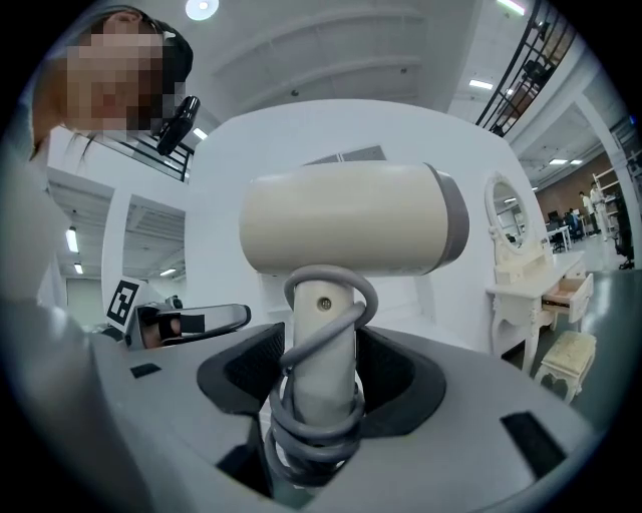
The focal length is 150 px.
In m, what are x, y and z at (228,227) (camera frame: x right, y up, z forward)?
(-0.926, 0.268, 1.356)

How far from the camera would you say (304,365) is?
0.07m

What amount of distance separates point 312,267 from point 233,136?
8.096 ft

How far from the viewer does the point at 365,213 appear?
2.75 inches

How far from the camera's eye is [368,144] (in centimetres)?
83.7

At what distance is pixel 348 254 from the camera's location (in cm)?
7.5

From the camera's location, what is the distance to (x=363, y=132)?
3.590ft

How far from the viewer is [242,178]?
1.38 m

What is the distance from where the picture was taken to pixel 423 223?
0.07 metres

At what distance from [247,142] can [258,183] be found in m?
2.05

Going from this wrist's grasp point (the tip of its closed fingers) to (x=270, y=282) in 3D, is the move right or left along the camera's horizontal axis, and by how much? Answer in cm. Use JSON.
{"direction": "left", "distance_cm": 34.5}

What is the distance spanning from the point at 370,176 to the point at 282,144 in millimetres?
1665

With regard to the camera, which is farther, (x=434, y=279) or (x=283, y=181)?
(x=434, y=279)

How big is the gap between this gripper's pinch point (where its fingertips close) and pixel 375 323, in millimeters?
991

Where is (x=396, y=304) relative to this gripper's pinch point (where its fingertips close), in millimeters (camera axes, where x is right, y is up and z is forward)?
(510, -278, 822)

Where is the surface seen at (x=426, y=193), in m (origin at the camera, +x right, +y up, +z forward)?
(0.055, 0.032, 0.066)

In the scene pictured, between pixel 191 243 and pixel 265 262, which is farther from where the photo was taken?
pixel 191 243

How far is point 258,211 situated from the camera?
7.7 cm

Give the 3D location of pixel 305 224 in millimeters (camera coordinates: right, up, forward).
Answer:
(-8, 15, 74)

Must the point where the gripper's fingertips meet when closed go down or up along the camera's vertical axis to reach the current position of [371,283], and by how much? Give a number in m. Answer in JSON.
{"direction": "down", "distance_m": 0.139}

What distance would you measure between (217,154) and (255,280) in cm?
183.6

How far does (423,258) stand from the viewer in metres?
0.07

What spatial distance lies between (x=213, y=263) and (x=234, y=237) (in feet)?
1.26

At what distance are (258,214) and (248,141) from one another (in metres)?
2.07

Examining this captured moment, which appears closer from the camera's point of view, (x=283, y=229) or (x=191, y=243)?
(x=283, y=229)

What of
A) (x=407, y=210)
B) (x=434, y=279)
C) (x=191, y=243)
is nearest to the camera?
(x=407, y=210)

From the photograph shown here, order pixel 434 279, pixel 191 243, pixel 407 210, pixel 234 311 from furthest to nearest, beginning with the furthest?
pixel 191 243, pixel 434 279, pixel 234 311, pixel 407 210
